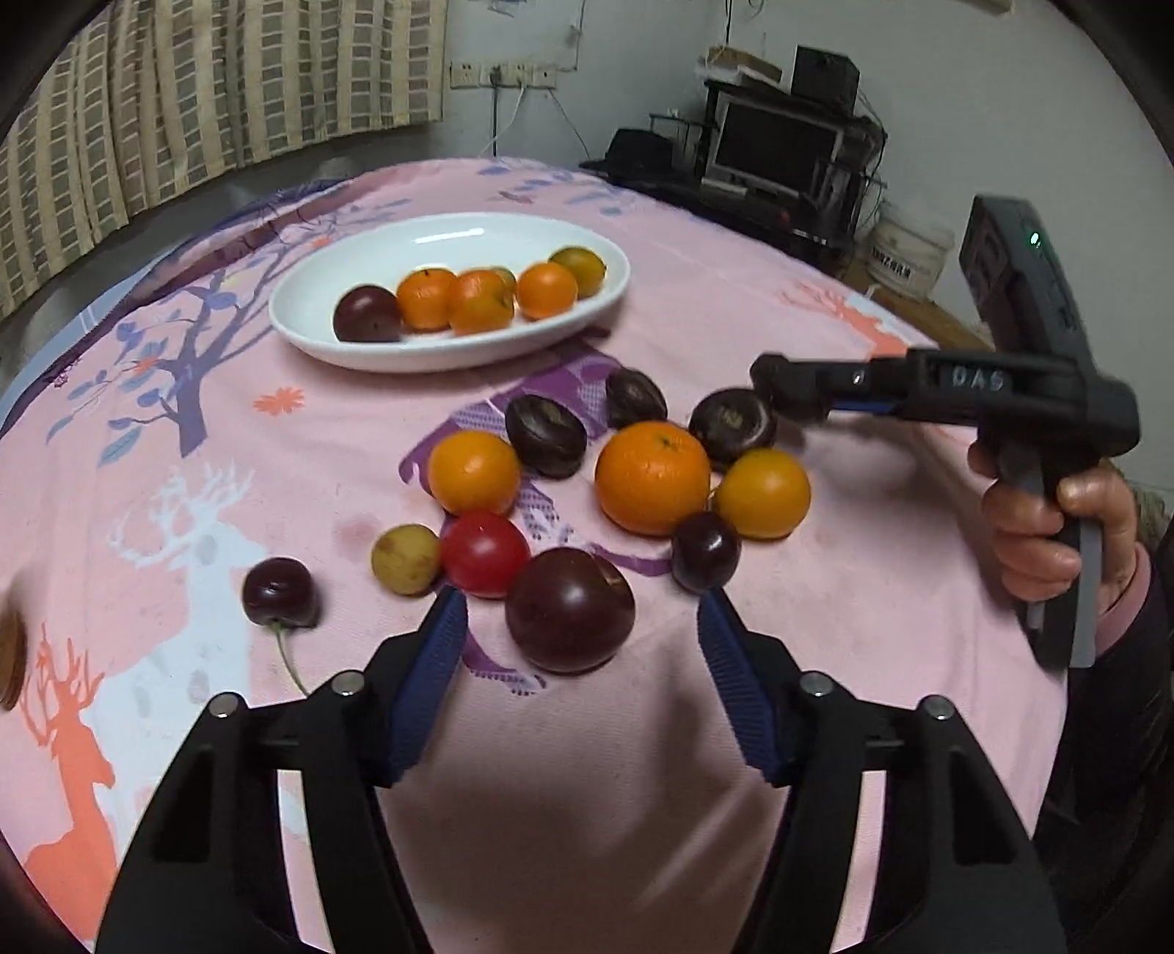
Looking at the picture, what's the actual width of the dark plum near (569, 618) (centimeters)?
about 3.8 cm
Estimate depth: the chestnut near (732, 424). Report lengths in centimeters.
about 18.5 cm
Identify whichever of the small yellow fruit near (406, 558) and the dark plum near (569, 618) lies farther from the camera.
the small yellow fruit
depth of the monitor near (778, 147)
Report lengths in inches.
about 41.5 in
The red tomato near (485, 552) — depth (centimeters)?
about 14.3 cm
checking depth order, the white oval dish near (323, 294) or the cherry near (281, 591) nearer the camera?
the cherry
